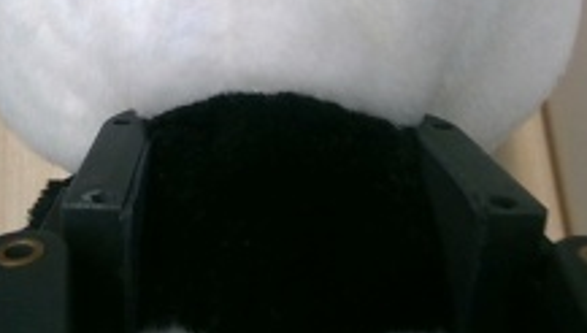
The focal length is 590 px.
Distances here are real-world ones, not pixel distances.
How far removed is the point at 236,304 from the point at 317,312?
11 millimetres

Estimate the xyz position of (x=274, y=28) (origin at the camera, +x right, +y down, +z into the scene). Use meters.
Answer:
(-0.004, -0.025, 0.105)

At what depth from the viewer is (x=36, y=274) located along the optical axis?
62 millimetres

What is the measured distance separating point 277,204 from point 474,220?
2.6cm

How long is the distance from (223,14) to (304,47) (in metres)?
0.016

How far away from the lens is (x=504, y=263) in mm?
77

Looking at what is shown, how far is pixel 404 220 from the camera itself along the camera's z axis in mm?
88

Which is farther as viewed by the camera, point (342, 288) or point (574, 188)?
point (574, 188)

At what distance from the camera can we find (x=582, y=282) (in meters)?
0.069

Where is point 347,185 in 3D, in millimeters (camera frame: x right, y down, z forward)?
(8, 3, 90)

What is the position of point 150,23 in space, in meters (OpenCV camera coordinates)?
(-0.027, -0.027, 0.107)

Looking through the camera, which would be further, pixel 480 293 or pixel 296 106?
pixel 296 106

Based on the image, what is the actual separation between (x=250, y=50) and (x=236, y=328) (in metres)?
0.049

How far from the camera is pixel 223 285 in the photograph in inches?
3.16

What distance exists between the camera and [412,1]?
0.119 meters

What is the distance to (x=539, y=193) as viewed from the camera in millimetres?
242

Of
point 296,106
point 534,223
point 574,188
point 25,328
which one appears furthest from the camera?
point 574,188

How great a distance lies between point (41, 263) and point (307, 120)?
0.156ft

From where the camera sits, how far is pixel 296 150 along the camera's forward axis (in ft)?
0.301

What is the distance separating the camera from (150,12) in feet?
0.350

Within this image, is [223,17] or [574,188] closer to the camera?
[223,17]

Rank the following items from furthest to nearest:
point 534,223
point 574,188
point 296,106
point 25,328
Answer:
1. point 574,188
2. point 296,106
3. point 534,223
4. point 25,328
